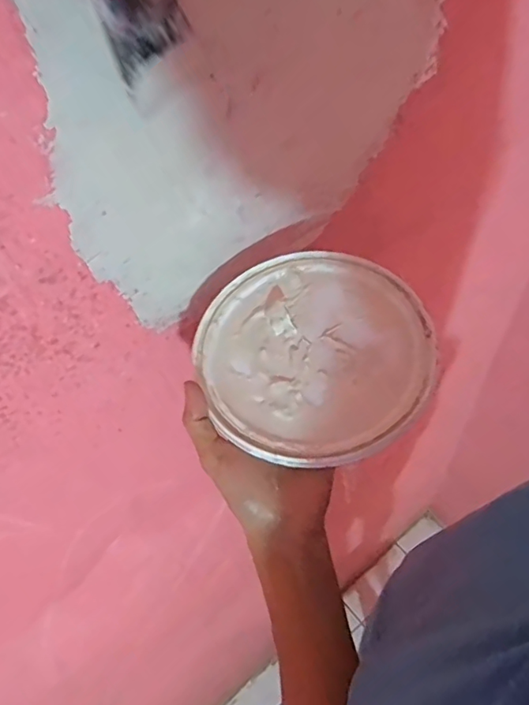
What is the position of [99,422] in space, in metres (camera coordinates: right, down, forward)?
(-0.158, 0.067, 0.506)

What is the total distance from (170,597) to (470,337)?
101.0 centimetres

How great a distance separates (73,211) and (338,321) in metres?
0.206

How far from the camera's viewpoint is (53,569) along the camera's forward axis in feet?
2.187

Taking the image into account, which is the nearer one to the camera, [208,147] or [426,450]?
[208,147]

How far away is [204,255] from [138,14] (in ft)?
0.700

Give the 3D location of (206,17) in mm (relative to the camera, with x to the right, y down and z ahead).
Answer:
(-35, -205, 323)

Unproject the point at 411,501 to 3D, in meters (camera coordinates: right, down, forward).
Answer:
(0.521, 0.526, 1.869)

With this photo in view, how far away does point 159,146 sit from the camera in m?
0.357

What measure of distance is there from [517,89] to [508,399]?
2.944ft

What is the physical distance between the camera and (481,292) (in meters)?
1.336

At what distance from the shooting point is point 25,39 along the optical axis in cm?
27.3

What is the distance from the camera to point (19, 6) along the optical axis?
0.262m

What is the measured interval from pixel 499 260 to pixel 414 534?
1416 millimetres

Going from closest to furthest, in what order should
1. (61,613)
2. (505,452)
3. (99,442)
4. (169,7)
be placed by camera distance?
(169,7), (99,442), (61,613), (505,452)

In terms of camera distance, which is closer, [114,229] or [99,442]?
[114,229]

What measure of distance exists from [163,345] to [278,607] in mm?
244

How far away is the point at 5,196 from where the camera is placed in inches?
12.40

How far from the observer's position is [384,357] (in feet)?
1.281

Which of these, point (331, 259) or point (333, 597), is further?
point (331, 259)

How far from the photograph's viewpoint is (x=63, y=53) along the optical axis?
287 millimetres

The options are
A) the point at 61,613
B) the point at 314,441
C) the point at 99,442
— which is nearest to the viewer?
the point at 314,441

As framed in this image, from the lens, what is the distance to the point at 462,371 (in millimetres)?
1528
